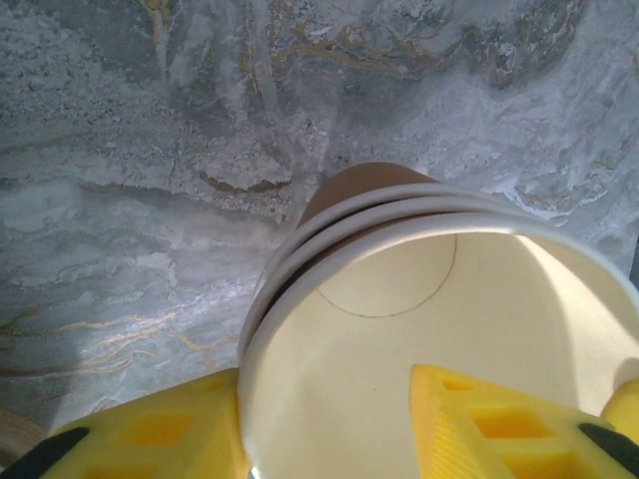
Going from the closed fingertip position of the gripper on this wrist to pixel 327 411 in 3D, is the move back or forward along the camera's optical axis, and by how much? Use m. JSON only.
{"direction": "forward", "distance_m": 0.025}

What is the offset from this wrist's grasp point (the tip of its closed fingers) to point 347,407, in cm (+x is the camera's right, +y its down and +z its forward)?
(0.6, 1.8, 3.0)

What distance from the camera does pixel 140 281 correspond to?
6.17 inches

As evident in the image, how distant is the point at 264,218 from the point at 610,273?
0.426 feet

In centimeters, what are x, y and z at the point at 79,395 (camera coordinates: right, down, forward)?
(-10.0, 6.4, 15.8)

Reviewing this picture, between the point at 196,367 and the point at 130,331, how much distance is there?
36 mm

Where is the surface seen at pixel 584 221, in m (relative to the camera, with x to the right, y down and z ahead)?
(0.216, -0.016, 0.322)

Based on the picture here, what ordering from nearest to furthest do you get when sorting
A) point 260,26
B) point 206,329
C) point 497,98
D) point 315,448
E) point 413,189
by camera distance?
point 413,189 → point 315,448 → point 260,26 → point 206,329 → point 497,98

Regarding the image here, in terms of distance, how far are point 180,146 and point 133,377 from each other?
101 millimetres

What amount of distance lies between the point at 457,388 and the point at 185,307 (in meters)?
0.127

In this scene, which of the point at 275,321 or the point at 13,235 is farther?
the point at 13,235

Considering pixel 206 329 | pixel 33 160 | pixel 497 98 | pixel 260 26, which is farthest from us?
pixel 497 98

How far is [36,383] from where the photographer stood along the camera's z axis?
5.86 inches

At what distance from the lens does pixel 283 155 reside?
17.1cm

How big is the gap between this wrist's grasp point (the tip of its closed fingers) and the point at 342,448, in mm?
33

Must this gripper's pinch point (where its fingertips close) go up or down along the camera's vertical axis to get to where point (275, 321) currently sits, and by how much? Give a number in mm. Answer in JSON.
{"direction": "up", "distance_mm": 20}

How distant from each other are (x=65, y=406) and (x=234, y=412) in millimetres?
124

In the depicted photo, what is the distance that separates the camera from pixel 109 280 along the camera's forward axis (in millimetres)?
151

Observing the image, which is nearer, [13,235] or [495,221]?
[495,221]

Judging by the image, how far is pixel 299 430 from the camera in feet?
0.347

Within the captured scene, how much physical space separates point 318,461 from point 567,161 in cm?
27.8

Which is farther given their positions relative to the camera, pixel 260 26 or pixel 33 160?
pixel 260 26

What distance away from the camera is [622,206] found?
34.8 cm

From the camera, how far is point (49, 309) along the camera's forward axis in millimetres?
143

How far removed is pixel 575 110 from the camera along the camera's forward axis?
0.880 ft

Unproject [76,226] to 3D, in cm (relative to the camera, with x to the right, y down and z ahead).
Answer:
(-8.9, -0.5, 13.9)

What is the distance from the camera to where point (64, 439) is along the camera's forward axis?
0.061 metres
